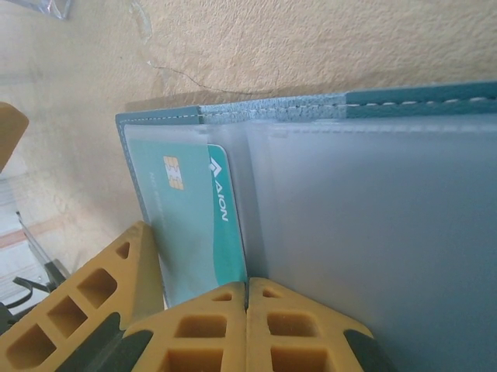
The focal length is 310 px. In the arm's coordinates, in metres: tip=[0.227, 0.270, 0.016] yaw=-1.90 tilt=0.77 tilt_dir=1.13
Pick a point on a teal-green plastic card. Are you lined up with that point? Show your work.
Teal-green plastic card: pixel (183, 178)
Going straight down, the gripper lands at: (257, 288)
Gap right in the picture ≈ -0.026 m
Gap up in the picture ≈ 0.032 m
Picture right, in the arm's axes = (cos(yaw), sin(yaw)) = (cos(-1.90), sin(-1.90)) = (-0.323, -0.946)
Picture up, in the arm's axes = (-sin(yaw), cos(yaw)) = (0.946, -0.323)
Move = gap right × picture right + gap up × picture up = -0.026 × (-0.323, -0.946) + 0.032 × (0.946, -0.323) = (0.039, 0.014) m
Target = tip + move = (0.227, 0.270) + (0.039, 0.014) = (0.266, 0.284) m
Distance to move = √(0.039² + 0.014²) = 0.041 m
Lined up (within 0.02 m)? 0.041 ≥ 0.02, so no
